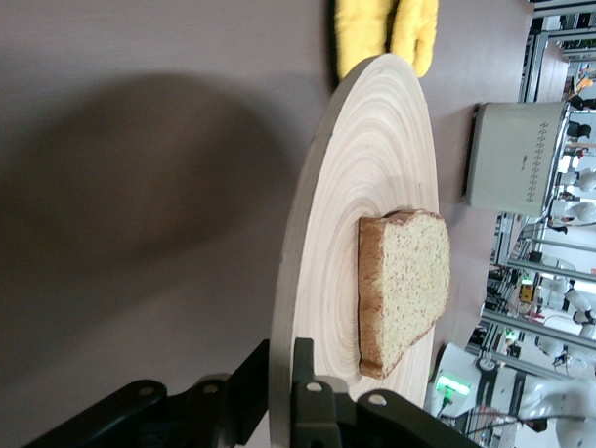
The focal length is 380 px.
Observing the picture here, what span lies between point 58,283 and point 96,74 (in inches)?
4.18

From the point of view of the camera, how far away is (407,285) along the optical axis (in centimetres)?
28.2

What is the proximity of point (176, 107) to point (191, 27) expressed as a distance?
4.8 centimetres

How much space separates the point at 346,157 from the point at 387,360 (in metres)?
0.143

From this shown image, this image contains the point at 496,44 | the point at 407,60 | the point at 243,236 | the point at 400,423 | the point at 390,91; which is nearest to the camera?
the point at 400,423

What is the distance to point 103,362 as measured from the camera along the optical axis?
218 millimetres

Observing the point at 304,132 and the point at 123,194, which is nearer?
the point at 123,194

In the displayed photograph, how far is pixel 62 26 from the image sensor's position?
0.577 ft

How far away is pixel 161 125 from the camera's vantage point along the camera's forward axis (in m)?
0.225

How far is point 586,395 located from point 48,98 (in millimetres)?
1205

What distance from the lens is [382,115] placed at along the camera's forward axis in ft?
0.792

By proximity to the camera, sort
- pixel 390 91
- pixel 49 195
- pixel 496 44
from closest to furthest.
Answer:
1. pixel 49 195
2. pixel 390 91
3. pixel 496 44

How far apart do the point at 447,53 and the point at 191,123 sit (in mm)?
553

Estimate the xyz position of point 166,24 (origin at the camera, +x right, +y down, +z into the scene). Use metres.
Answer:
(-0.075, -0.113, 0.217)

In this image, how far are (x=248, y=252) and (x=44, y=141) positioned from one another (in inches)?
6.42

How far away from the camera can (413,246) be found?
285mm

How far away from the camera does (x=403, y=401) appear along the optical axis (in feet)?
0.356

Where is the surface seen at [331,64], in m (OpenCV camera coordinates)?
(0.032, -0.150, 0.357)

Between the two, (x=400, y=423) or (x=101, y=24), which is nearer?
(x=400, y=423)

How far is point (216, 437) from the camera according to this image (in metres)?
0.089

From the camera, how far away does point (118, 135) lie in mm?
205

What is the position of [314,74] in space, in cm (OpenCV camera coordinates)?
(1.5, -13.3, 33.9)

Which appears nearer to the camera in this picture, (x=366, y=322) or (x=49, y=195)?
(x=49, y=195)
